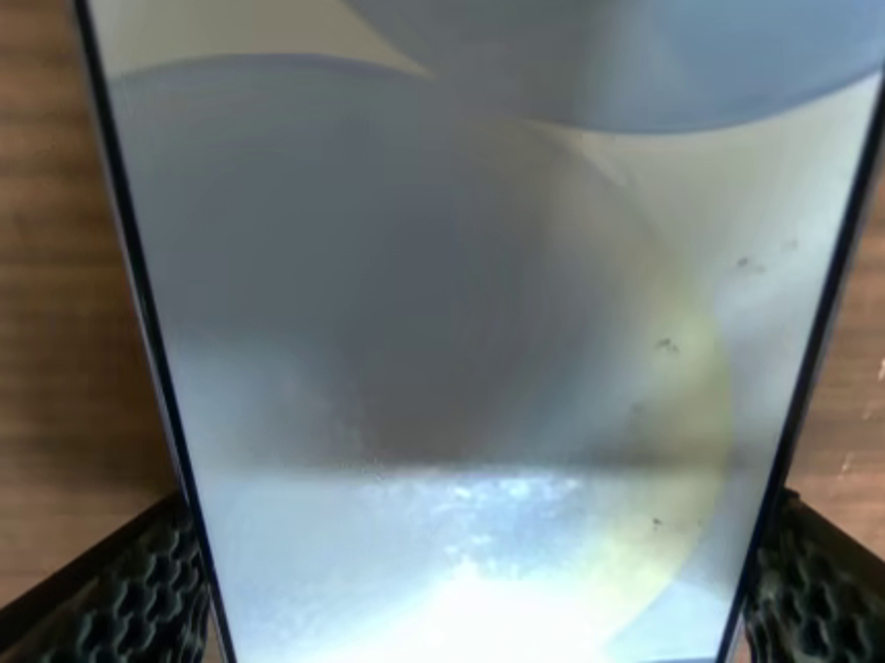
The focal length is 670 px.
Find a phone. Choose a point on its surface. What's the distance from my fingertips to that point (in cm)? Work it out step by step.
Where the fingertips would meet: pixel (445, 530), depth ≈ 9.5 cm
Phone: pixel (494, 141), depth ≈ 6.1 cm
Ahead = object depth − fingertip depth = 6.1 − 9.5 = -3.4 cm
Right of the fingertips ≈ 0.5 cm
Down from the fingertips ≈ -4.8 cm
Total distance = √(ahead² + right² + down²) = √((-3.4)² + 0.5² + (-4.8)²) = 5.9 cm
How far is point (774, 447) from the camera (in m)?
0.079
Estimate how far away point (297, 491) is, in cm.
8.2
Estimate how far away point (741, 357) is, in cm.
7.2
